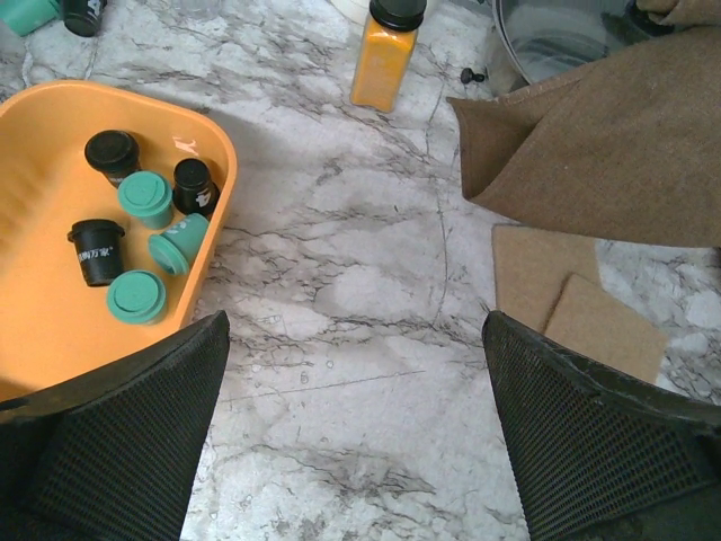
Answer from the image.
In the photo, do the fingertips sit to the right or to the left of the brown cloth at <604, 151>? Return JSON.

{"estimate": "left"}

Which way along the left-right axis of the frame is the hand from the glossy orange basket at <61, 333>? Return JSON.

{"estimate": "right"}

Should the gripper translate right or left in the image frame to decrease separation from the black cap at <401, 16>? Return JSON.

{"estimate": "right"}

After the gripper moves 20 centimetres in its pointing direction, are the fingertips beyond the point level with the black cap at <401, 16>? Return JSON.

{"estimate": false}

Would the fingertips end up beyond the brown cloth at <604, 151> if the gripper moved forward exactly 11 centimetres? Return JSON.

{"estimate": false}

